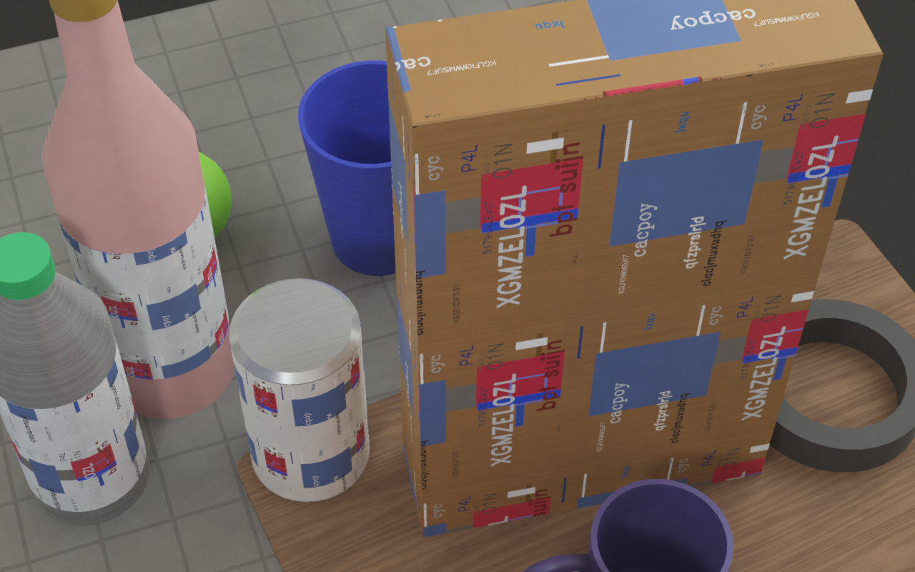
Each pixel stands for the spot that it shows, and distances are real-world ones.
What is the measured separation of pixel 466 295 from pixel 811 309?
0.305 meters

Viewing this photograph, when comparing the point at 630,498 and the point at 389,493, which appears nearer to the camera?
the point at 630,498

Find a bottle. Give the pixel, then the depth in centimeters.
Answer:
(65, 390), 78.3 centimeters

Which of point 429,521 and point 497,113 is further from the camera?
point 429,521

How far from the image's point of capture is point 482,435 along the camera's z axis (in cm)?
80.4

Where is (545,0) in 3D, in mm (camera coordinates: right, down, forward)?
(62, -202, 1140)

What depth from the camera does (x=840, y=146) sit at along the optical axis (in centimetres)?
68.4

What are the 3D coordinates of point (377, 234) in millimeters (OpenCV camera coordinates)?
(-47, -30, 948)

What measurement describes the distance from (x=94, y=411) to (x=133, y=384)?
0.092 m

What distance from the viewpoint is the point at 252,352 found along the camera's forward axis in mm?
798

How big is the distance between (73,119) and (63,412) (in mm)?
145

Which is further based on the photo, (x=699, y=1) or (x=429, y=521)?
(x=429, y=521)

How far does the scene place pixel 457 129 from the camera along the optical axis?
62.6 centimetres

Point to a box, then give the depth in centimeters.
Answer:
(610,239), 70.1 centimeters

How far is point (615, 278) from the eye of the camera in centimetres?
72.4

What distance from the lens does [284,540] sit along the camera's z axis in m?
0.872

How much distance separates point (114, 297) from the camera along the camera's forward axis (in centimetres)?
83.5

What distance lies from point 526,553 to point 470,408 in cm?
12.4

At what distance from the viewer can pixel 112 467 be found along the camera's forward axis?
0.850 meters
